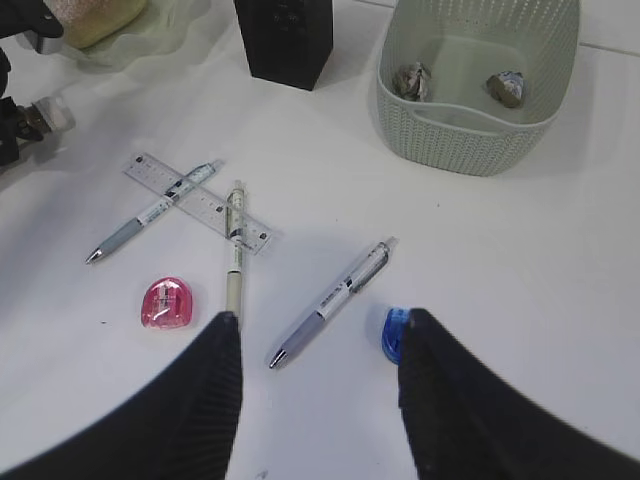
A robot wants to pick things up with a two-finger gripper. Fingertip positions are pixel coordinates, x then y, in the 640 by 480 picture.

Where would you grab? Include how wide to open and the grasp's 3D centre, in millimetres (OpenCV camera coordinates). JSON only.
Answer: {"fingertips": [[135, 307], [205, 304]], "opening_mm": 58, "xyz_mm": [-125, 71, 408]}

